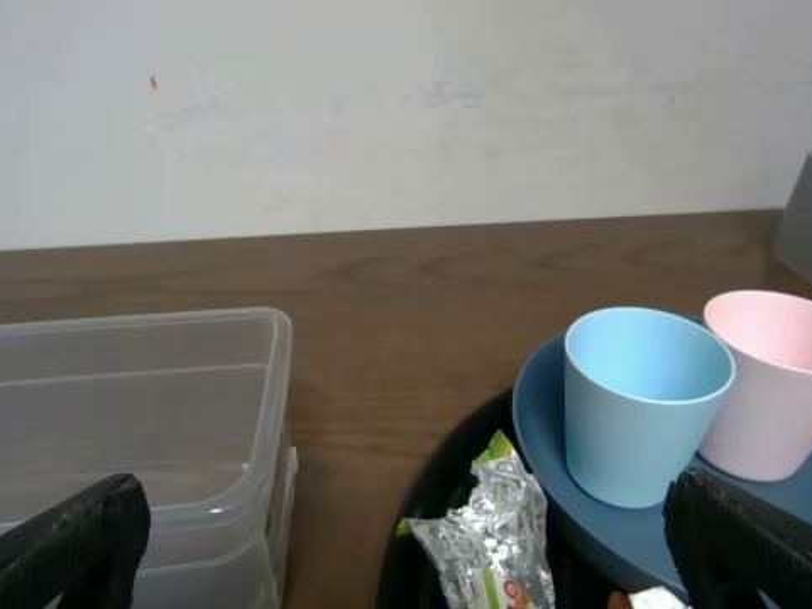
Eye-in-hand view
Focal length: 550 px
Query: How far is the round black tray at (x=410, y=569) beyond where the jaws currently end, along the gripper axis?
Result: 0.105 metres
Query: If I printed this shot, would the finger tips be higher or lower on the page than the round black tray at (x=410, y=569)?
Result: higher
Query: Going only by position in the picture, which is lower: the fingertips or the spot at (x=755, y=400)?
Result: the fingertips
